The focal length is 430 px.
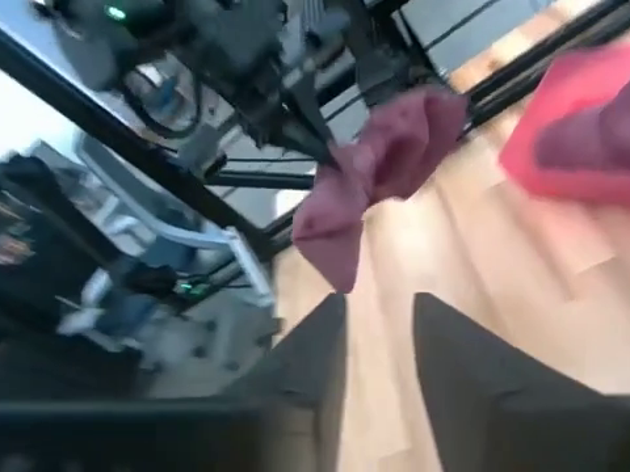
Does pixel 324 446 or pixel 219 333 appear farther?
pixel 219 333

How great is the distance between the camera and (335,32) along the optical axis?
38.0 centimetres

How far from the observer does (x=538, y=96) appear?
524 mm

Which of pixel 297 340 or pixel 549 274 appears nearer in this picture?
pixel 297 340

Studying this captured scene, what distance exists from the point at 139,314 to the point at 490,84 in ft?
5.526

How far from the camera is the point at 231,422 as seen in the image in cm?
3.5

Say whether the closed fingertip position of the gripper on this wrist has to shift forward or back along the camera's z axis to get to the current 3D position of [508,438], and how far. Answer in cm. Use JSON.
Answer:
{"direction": "back", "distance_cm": 5.1}

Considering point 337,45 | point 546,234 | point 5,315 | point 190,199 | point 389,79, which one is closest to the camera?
point 337,45

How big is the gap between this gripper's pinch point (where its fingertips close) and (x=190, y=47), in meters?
0.276

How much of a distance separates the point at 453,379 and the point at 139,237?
249.9 cm

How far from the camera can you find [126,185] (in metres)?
1.672

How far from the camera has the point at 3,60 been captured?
559mm

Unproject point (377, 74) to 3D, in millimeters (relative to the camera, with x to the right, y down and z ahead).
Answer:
(87, -225, 588)

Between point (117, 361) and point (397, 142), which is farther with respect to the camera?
point (117, 361)

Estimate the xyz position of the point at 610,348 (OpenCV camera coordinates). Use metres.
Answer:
(0.274, 0.104, 0.373)

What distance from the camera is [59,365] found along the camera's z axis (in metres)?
2.259

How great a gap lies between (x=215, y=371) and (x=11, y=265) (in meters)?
1.143

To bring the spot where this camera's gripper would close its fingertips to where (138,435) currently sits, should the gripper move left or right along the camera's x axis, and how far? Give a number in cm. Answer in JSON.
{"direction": "left", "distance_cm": 3.2}

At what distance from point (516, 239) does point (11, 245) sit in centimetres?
250.8

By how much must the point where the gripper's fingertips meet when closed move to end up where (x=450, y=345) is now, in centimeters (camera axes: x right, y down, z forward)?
(0.8, 0.1, -3.1)

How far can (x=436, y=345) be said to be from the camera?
84mm

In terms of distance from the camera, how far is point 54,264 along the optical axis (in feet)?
7.576

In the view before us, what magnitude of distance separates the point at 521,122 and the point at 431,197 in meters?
0.170

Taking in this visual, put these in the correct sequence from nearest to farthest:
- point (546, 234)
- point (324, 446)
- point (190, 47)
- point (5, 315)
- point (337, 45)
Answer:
point (324, 446) → point (190, 47) → point (337, 45) → point (546, 234) → point (5, 315)

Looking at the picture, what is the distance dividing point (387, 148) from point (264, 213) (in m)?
0.597

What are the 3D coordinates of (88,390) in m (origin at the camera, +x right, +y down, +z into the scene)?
(-1.213, 0.830, 2.343)

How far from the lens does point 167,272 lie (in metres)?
0.875
